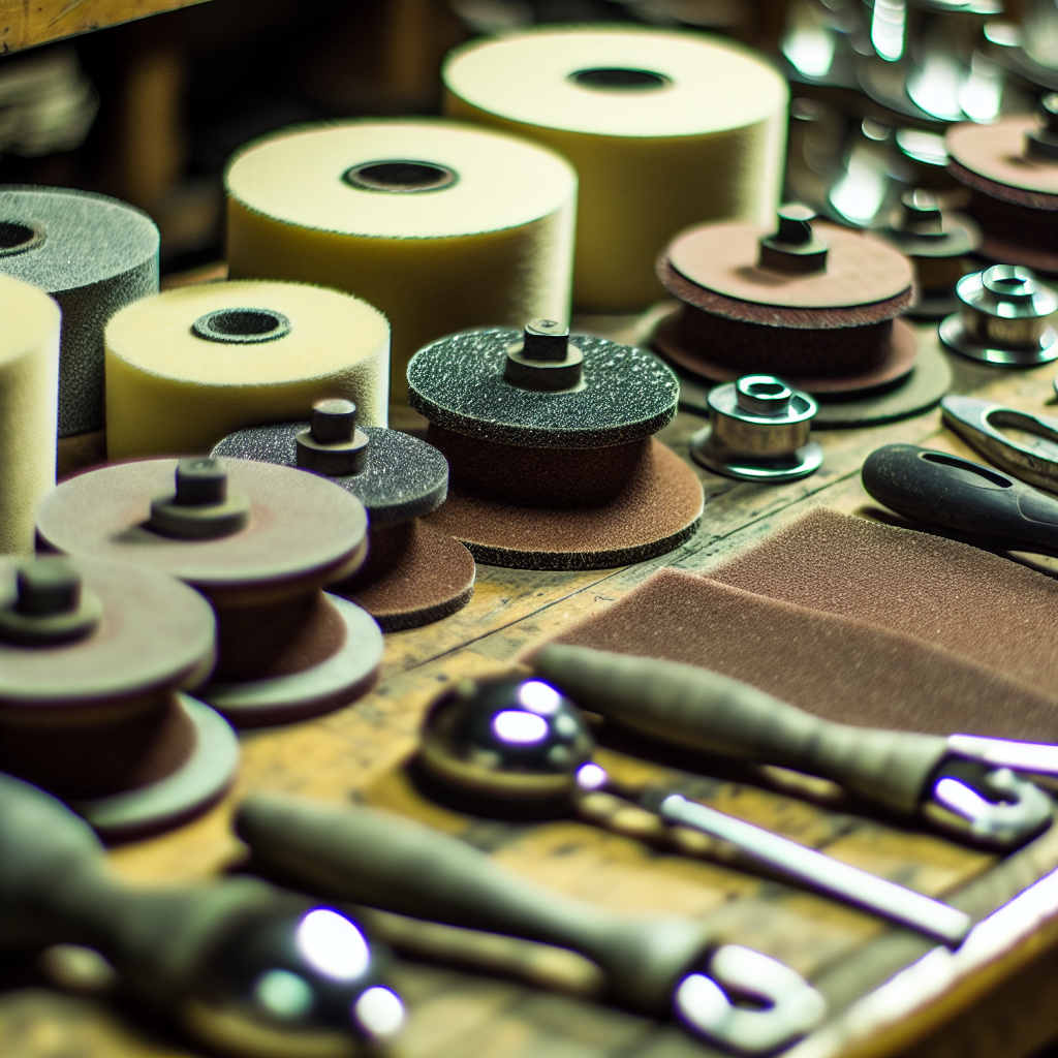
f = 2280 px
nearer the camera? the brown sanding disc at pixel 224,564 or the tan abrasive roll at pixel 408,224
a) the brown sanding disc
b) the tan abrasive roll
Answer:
a
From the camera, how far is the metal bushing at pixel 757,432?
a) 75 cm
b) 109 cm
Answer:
a
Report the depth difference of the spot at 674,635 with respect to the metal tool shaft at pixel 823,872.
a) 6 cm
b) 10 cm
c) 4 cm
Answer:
b
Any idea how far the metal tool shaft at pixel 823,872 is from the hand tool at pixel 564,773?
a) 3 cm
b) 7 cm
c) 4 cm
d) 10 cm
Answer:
b
